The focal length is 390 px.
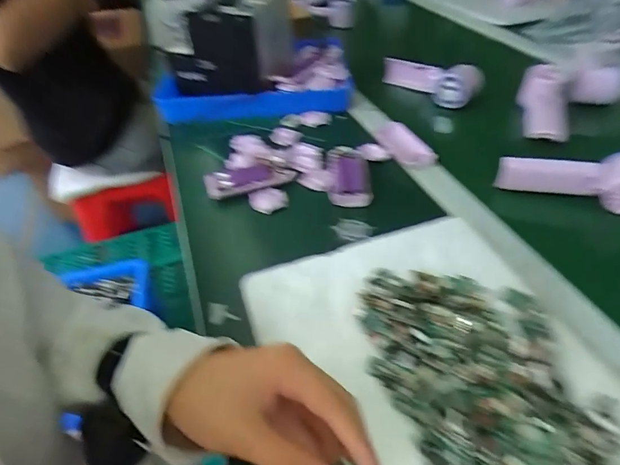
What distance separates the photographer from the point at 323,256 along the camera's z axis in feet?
1.30

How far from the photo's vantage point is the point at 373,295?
335mm

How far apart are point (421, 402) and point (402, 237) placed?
176 mm

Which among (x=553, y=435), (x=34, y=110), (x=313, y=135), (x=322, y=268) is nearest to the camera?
(x=553, y=435)

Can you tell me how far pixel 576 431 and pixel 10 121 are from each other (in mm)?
1331

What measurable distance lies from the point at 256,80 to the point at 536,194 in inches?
17.37

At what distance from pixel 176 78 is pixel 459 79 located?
0.47 m

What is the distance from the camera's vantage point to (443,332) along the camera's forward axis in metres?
0.30

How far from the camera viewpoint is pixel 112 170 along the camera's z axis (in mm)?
935

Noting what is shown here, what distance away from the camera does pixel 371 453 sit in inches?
8.81

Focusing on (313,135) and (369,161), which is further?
(313,135)

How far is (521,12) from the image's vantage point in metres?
1.11

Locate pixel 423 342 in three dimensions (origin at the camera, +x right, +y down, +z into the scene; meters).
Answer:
(0.088, 0.085, 0.302)

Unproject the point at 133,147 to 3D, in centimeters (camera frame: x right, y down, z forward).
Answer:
(-39.5, -19.1, 87.3)

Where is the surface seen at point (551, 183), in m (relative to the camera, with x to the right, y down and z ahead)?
(0.282, -0.058, 0.456)

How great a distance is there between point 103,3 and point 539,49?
3.536 feet

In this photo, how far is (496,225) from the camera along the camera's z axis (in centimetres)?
42.3

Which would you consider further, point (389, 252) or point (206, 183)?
point (206, 183)

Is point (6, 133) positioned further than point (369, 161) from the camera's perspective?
Yes

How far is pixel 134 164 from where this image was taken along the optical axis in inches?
35.68

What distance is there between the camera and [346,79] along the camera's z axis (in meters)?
0.62

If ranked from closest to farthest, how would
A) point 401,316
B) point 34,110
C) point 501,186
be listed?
point 401,316, point 501,186, point 34,110

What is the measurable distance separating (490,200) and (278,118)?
0.33 metres
